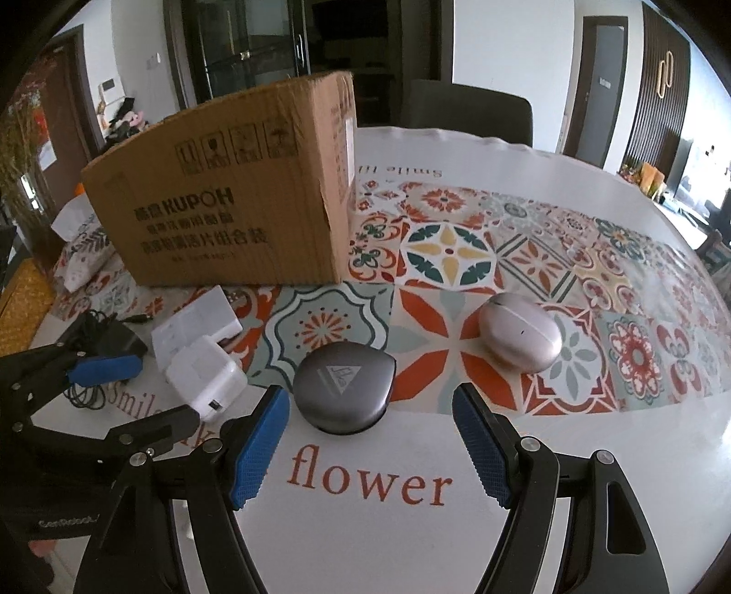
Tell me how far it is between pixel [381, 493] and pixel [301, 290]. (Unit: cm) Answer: Estimated: 15.9 cm.
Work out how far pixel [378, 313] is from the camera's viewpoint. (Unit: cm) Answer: 20.3 cm.
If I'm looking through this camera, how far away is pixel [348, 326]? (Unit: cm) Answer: It's about 19.7 cm away.
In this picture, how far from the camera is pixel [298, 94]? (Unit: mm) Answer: That's 107 mm.
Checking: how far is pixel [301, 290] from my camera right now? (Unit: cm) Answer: Roughly 22.0 cm from the viewpoint.
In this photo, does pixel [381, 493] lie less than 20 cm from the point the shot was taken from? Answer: yes
